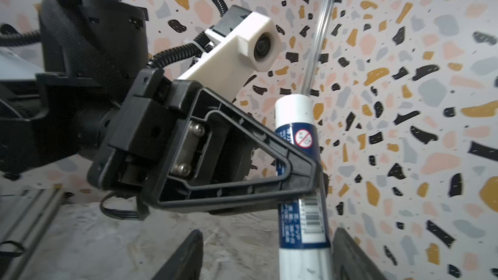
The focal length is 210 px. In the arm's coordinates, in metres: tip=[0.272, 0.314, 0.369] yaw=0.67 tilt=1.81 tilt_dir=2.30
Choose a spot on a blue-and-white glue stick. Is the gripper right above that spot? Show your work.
Blue-and-white glue stick: pixel (304, 241)
Going straight down, the gripper lands at: (265, 239)
Gap right in the image ~ 0.016 m
Gap up in the image ~ -0.004 m
Image right, in the arm's axes = (cos(yaw), sin(yaw)) = (cos(0.67), sin(0.67)) = (0.784, 0.621)
Image up, in the arm's axes = (-sin(yaw), cos(yaw)) = (-0.621, 0.784)
Move = gap right * image right + gap up * image up = 0.016 * (0.784, 0.621) + (-0.004) * (-0.621, 0.784) = (0.015, 0.007) m
Target = tip + move = (0.272, 0.314) + (0.015, 0.007) = (0.287, 0.321) m
Length of the move = sqrt(0.015**2 + 0.007**2) = 0.017 m
Lined up (within 0.02 m)? 0.017 < 0.02, so yes
